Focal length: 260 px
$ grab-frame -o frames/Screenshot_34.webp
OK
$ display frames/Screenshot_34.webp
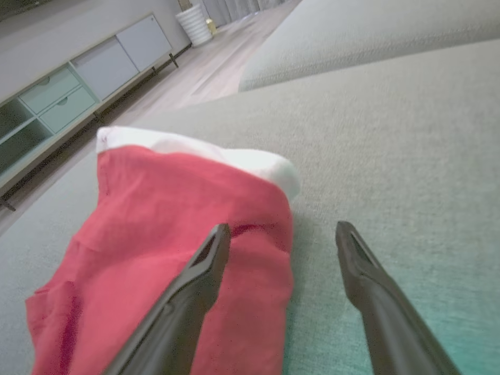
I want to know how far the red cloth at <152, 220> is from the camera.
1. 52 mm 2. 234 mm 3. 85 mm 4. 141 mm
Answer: 4
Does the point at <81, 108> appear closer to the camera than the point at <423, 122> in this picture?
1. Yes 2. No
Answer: 2
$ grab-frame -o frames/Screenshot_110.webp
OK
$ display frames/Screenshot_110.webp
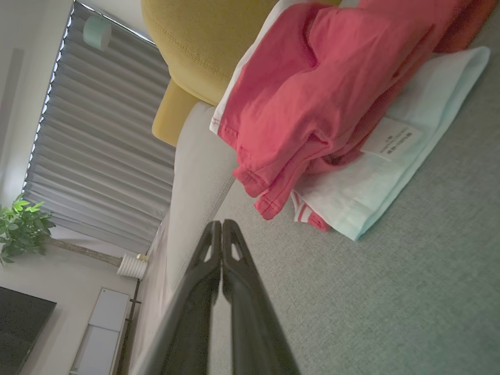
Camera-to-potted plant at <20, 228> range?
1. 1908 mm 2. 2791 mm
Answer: 2
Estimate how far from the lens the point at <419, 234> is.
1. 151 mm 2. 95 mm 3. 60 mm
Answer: 1
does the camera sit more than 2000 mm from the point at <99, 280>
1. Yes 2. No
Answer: 1
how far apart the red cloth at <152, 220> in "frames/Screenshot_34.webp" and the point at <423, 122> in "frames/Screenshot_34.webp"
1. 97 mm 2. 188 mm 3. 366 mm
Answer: 2
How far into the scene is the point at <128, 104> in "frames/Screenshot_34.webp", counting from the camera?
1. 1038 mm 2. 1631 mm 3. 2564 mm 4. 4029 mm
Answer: 3
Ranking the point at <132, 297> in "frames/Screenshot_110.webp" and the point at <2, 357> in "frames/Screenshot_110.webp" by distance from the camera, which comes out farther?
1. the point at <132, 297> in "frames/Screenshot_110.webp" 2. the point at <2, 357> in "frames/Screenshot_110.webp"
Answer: 1
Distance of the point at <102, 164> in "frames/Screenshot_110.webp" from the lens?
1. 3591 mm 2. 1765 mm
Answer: 1
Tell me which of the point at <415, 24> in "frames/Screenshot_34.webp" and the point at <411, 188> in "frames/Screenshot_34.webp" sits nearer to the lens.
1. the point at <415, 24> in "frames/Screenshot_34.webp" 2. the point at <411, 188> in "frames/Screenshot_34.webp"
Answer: 2
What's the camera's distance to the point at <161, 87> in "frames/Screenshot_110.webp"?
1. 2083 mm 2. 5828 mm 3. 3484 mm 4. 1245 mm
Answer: 3
